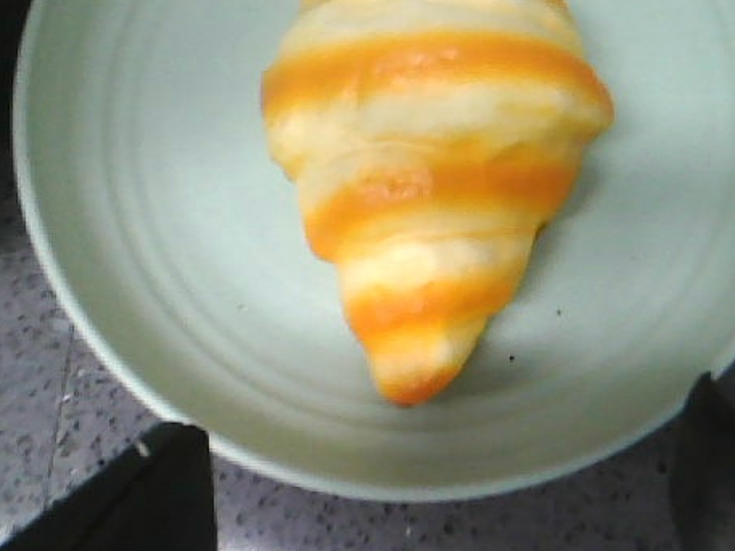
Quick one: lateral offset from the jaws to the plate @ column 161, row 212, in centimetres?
7.3 cm left
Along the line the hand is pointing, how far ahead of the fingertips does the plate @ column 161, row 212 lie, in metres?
0.102 m
